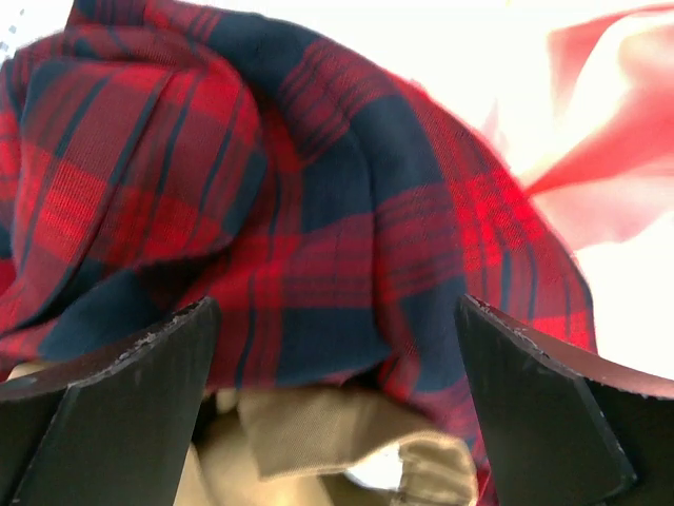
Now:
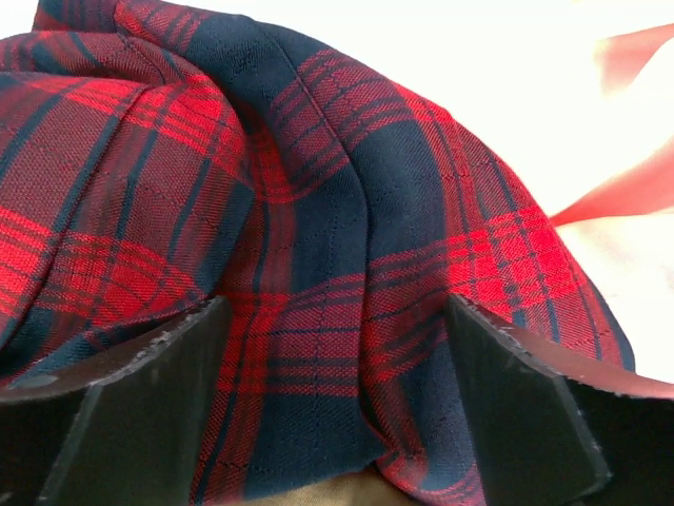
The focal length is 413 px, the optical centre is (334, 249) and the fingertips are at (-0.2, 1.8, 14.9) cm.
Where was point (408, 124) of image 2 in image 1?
[396, 98]
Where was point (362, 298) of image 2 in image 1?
[371, 237]
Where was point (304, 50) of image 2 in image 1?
[307, 39]
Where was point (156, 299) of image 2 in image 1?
[190, 242]
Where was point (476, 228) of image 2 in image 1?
[460, 183]
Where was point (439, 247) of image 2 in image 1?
[432, 197]
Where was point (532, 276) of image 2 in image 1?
[509, 224]
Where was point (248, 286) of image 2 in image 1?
[268, 231]
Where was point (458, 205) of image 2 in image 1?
[444, 164]
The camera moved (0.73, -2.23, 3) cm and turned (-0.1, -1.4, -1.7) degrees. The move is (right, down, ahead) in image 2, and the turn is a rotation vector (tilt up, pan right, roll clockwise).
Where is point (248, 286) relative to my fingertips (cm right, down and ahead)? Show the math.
Match in image 1: (268, 231)
Lens distortion: small
Corrected for the turn = (268, 231) rotated by (0.1, 1.4, 1.7) degrees = (279, 229)
Parallax in y = 229 − 286 = -57 px
Pixels from centre = 229 − 249 = -20 px
Depth = (focal length × move down − pixels from centre × move ahead) ÷ parallax = (413 × (-2.23) − (-20) × 3) ÷ (-57) = (-920.99 − (-60)) ÷ (-57) = -860.99 ÷ (-57) = 15.1 cm
Right of the camera = (x − centre x) × depth ÷ focal length = (248 − 334) × 15.1 ÷ 413 = -3.1 cm
Down from the camera = (y − centre y) × depth ÷ focal length = (286 − 249) × 15.1 ÷ 413 = 1.4 cm
From the fingertips = (right, down, depth) − fingertips = (-3.1, 1.4, 15.1) − (-0.2, 1.8, 14.9) = (-2.9, -0.4, 0.2) cm
Is that point where the fingertips would close? maybe
